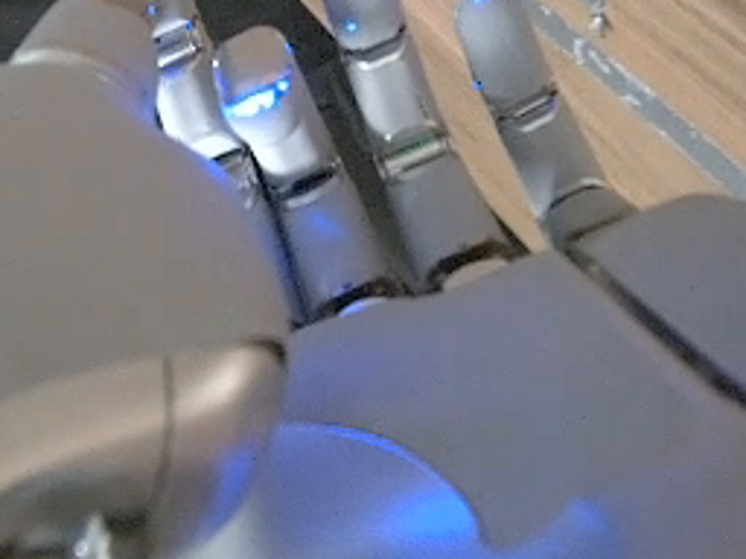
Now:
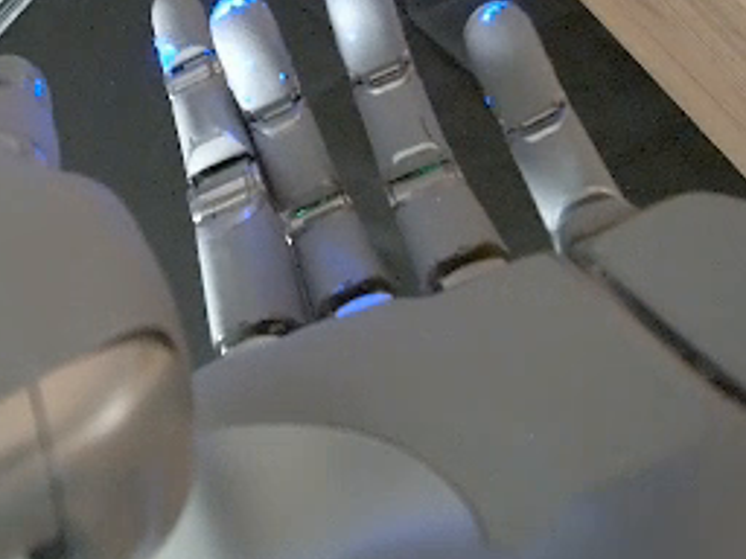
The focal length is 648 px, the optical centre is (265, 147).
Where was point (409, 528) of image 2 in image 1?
moved
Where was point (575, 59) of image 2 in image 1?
hidden
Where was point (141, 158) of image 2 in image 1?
out of view
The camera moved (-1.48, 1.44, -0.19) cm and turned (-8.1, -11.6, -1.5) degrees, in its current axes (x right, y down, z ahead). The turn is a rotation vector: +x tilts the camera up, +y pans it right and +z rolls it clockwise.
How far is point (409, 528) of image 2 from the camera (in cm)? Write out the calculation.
Match in image 1: it moved, so can't triangulate
Estimated depth: about 5.3 cm
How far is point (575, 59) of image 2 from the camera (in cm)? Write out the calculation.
Match in image 1: hidden, so can't triangulate
Estimated depth: about 53.7 cm
